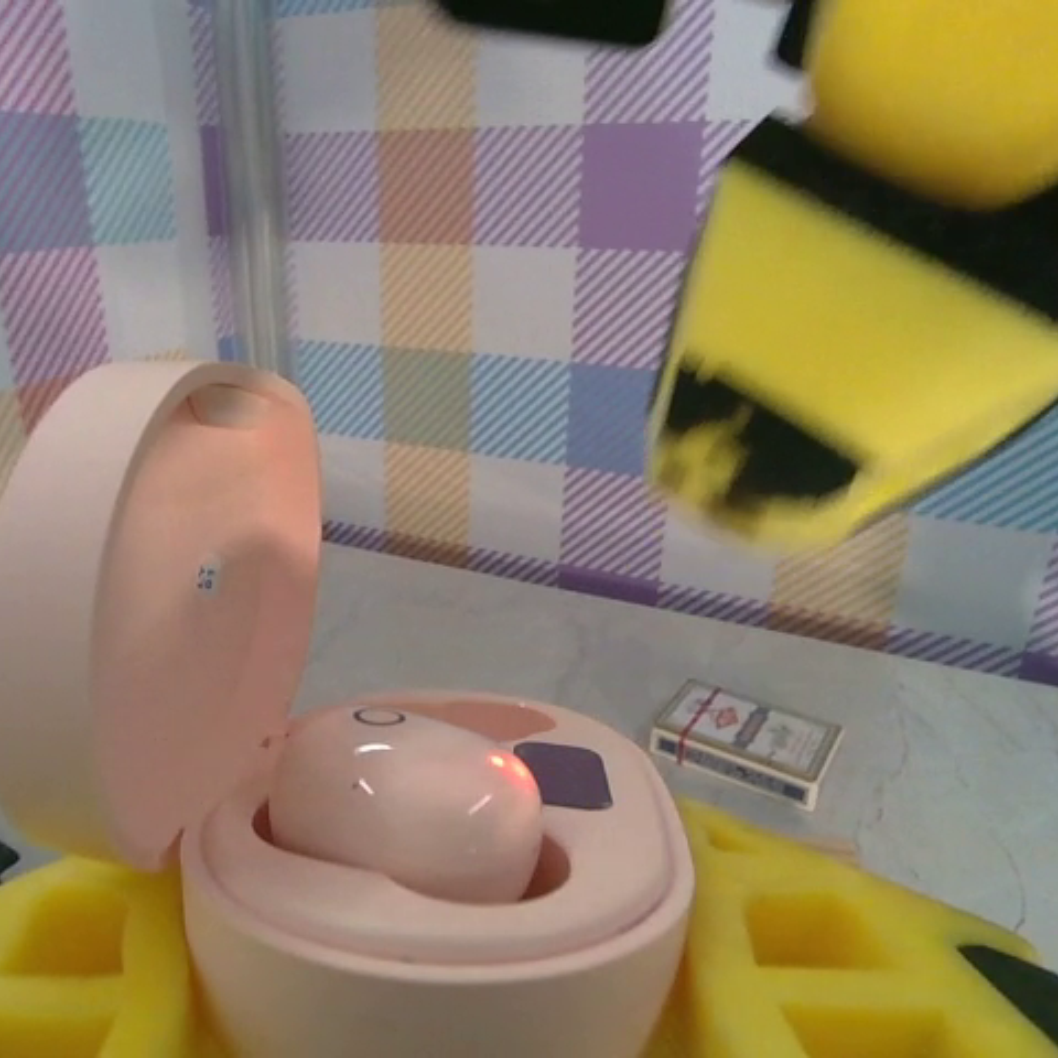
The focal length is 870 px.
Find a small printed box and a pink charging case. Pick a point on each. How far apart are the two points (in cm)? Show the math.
Small printed box: pixel (774, 750), depth ≈ 45.5 cm
Pink charging case: pixel (148, 594), depth ≈ 6.5 cm
Difference in the image plane ≈ 22.8 cm
Depth difference = 45.5 - 6.5 = 39.0 cm
Total distance = √(difference in the image plane² + depth difference²) = √(22.8² + 39.0²) = 45.2 cm
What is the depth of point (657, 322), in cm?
66.0
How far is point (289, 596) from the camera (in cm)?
9.7
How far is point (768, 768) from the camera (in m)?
0.44
